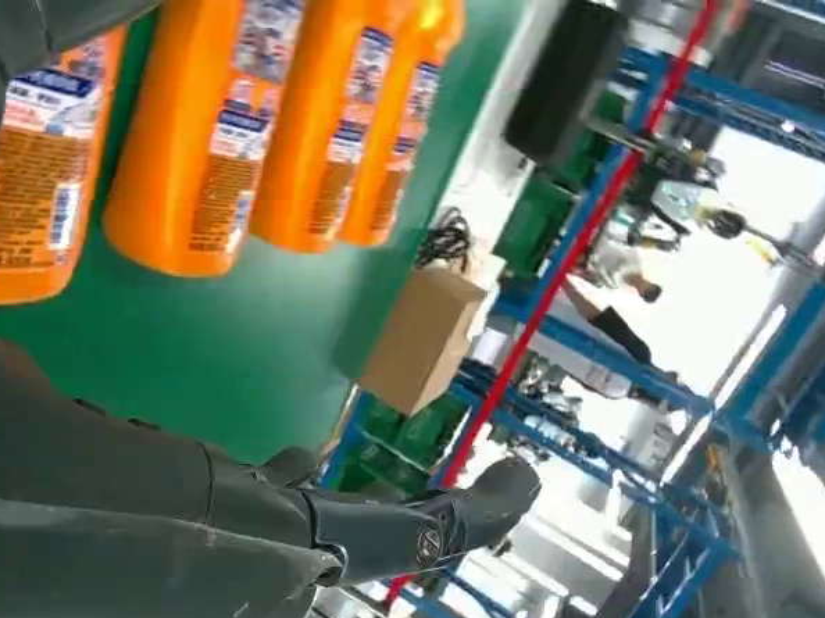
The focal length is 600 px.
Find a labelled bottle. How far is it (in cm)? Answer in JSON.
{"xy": [224, 40], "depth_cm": 32.9}
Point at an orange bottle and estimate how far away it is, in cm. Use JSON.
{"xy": [49, 139], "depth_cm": 25.2}
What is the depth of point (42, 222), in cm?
26.5
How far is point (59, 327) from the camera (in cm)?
40.2
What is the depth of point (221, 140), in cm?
35.3
